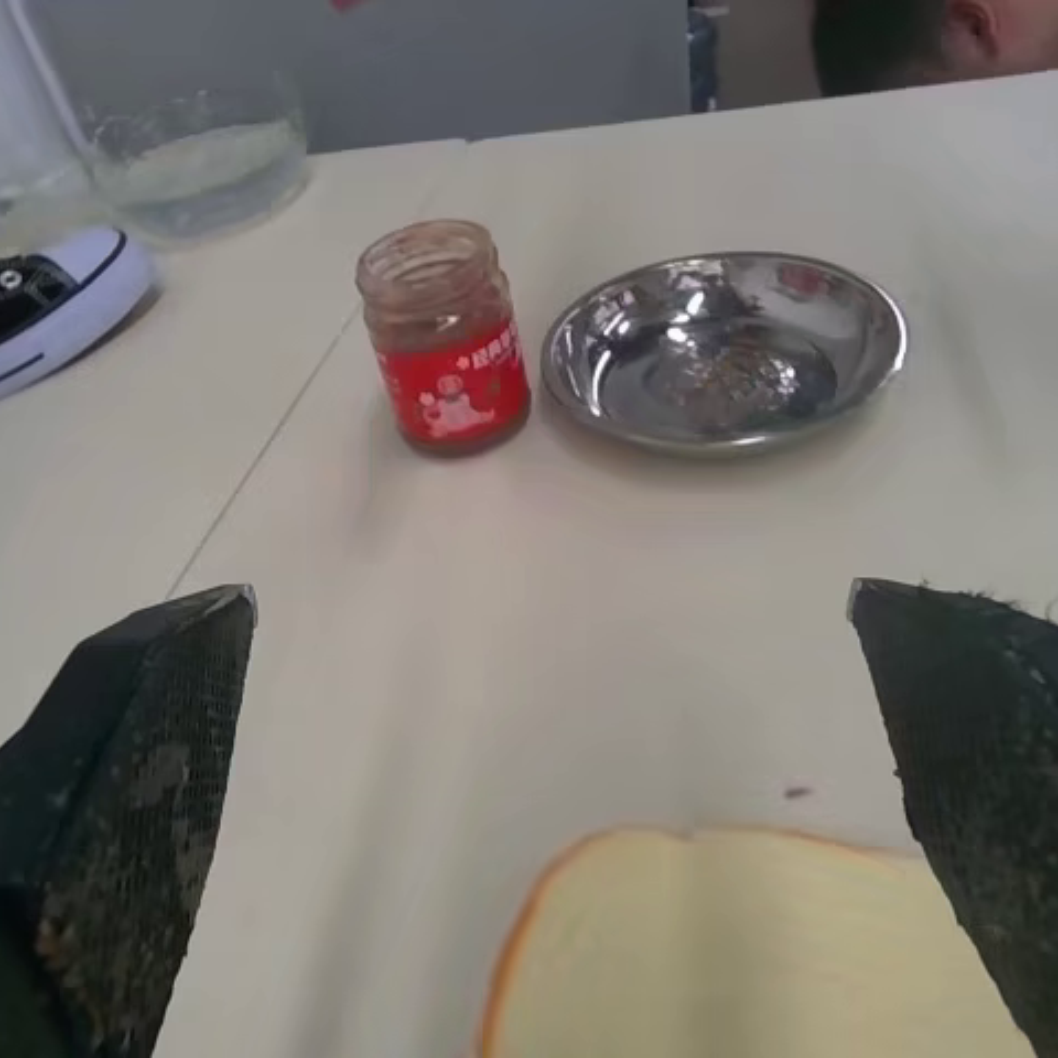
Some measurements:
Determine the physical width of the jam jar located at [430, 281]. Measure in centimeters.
My estimate is 5.2 cm.
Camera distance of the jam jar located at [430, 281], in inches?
Around 12.3 in.
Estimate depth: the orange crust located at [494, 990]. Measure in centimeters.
Close to 19.1 cm.
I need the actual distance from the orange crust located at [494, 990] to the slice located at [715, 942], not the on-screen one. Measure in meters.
It's about 0.050 m.
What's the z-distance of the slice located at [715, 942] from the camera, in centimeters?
It's 19.3 cm away.
